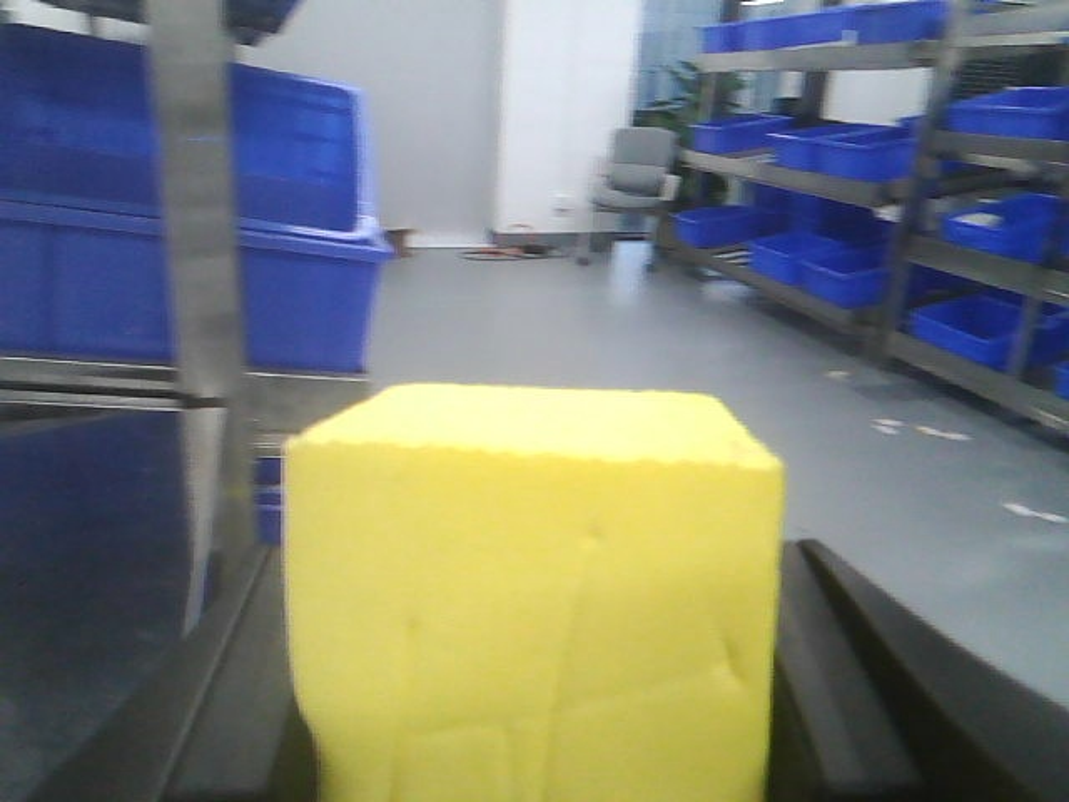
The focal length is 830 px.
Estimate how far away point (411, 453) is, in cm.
7.7
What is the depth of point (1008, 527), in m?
2.313
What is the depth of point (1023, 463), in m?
2.711
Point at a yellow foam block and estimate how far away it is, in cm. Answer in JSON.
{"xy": [531, 553], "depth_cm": 7.8}
